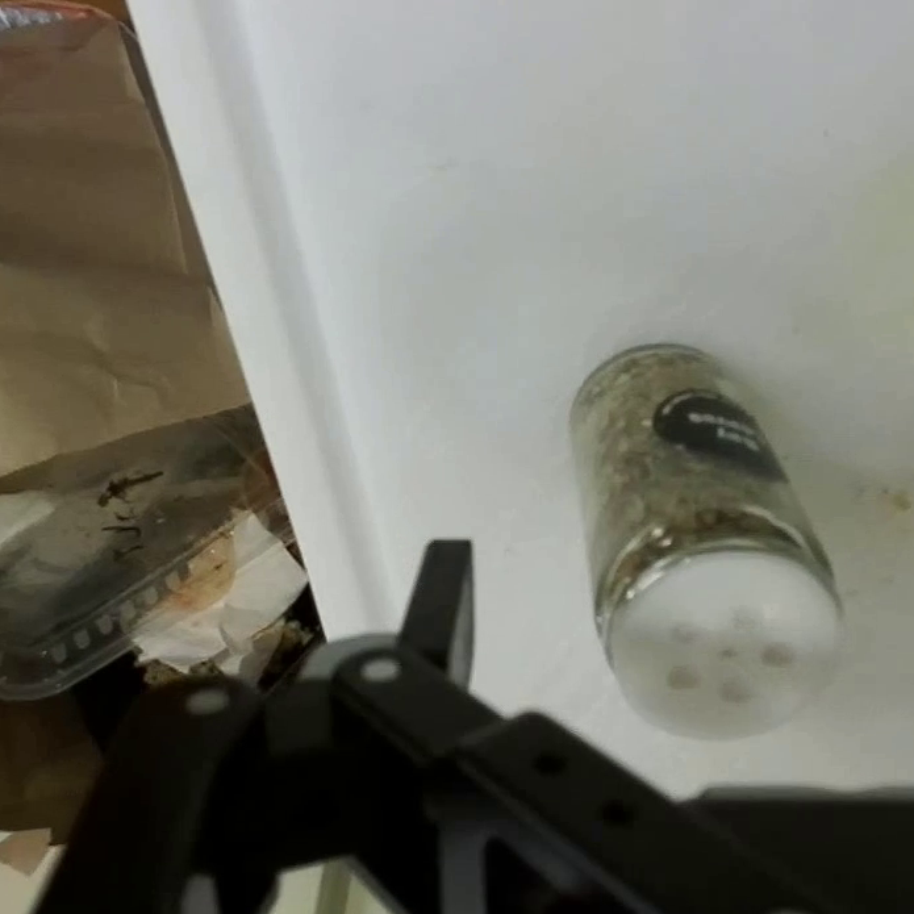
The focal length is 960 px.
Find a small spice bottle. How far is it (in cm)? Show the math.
Position in the image: (717, 609)
Edges: (589, 563), (804, 516)
Span in pixels = √((804 − 589)² + (563 − 516)²) = 220 px
True span ≈ 3.9 cm
Depth = focal length × true span ÷ span in pixels = 960 × 3.9 ÷ 220 = 17.0 cm
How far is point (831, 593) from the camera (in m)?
0.16
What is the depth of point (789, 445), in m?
0.25
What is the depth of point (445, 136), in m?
0.20
